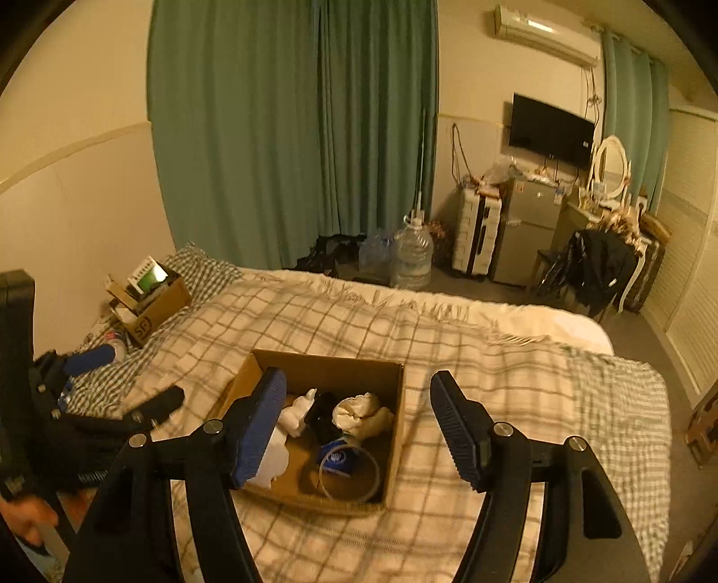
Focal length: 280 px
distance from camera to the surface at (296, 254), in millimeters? 2035
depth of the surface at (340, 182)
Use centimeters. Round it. 225
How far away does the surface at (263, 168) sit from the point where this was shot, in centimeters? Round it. 141
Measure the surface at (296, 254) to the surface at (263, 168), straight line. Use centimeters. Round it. 75
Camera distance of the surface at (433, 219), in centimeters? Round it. 221
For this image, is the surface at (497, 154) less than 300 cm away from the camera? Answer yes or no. yes
